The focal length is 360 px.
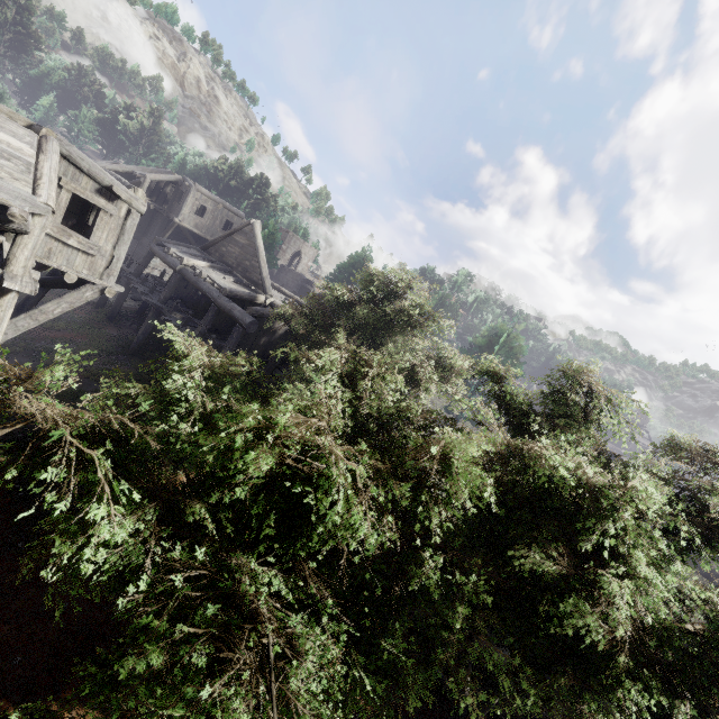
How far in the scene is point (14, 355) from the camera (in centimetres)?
1500

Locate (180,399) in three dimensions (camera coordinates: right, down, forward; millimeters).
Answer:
(-2687, 598, 5391)

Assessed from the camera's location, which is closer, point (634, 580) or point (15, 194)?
point (634, 580)

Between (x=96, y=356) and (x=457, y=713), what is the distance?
60.9ft

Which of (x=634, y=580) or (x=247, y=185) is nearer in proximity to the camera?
(x=634, y=580)

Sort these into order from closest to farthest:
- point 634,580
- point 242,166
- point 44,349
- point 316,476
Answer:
1. point 316,476
2. point 634,580
3. point 44,349
4. point 242,166

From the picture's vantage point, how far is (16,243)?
767 cm

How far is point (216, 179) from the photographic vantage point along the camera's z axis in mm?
78125

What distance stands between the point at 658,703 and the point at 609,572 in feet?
11.7

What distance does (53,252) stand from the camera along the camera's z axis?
9891 millimetres

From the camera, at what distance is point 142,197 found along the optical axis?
1077 centimetres

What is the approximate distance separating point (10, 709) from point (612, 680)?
967cm

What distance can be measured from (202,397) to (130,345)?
52.3 feet

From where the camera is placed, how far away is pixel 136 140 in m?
57.3

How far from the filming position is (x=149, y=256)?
21172 mm

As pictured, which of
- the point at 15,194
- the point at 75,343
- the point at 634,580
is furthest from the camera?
the point at 75,343

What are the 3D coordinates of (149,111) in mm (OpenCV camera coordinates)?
(-33111, -39147, 56812)

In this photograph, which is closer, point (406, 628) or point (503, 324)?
point (406, 628)

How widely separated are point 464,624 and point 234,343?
1275cm

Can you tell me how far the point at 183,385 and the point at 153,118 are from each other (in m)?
72.0

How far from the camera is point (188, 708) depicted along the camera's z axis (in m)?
2.49

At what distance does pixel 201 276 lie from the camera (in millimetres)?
17328

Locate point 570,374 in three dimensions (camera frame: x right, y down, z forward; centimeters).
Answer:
(403, 29, 688)
